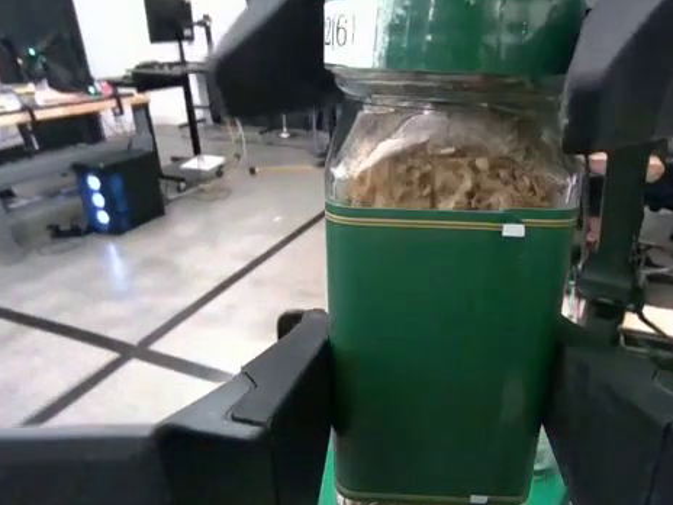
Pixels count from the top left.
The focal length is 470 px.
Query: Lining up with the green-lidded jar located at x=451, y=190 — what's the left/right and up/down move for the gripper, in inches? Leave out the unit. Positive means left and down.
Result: (0.0, -1.5)
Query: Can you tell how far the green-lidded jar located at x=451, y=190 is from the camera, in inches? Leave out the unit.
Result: 3.0
